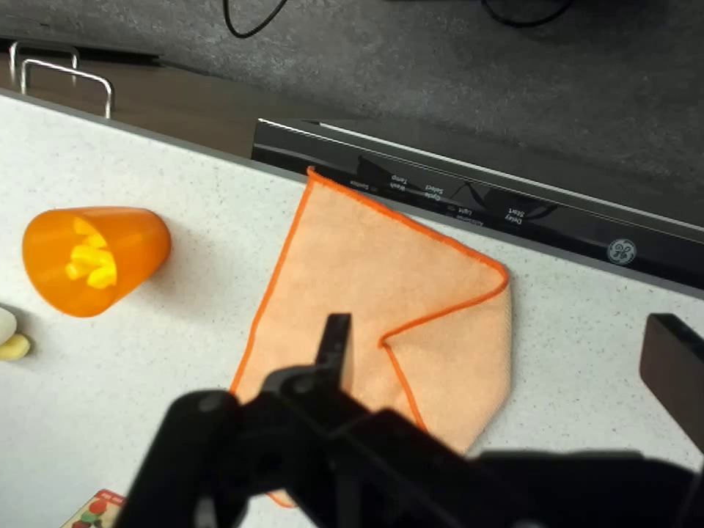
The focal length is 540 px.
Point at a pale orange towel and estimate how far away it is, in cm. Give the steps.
Position in the image: (369, 266)
Edges: (269, 282), (509, 372)
Apparent span = √((509 - 269)² + (372 - 282)²) = 256 px
True span ≈ 19.6 cm
Distance from the camera = focal length · true span / apparent span = 540 · 19.6 / 256 = 41.3 cm
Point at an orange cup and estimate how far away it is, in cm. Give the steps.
Position in the image: (131, 228)
Edges: (96, 207), (96, 314)
Apparent span = 314 - 207 = 107 px
True span ≈ 7.7 cm
Distance from the camera = focal length · true span / apparent span = 540 · 7.7 / 107 = 38.9 cm
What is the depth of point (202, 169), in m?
0.42
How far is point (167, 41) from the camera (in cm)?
123.6
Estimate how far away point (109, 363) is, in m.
0.50
